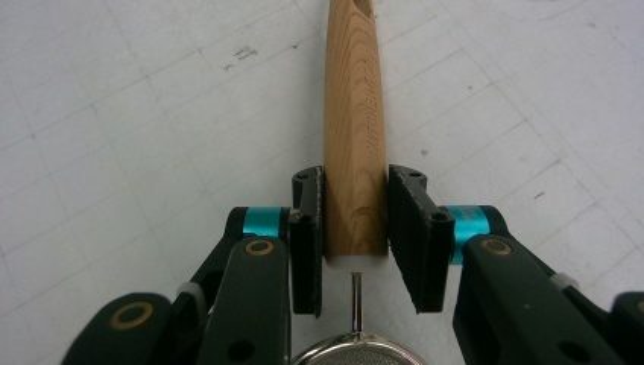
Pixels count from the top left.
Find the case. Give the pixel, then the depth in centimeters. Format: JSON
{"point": null, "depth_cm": null}
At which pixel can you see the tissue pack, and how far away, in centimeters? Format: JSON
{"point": null, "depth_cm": null}
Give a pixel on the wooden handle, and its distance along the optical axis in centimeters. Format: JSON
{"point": [353, 130], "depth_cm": 9.5}
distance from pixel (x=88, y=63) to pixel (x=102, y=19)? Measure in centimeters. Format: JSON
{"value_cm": 2.2}
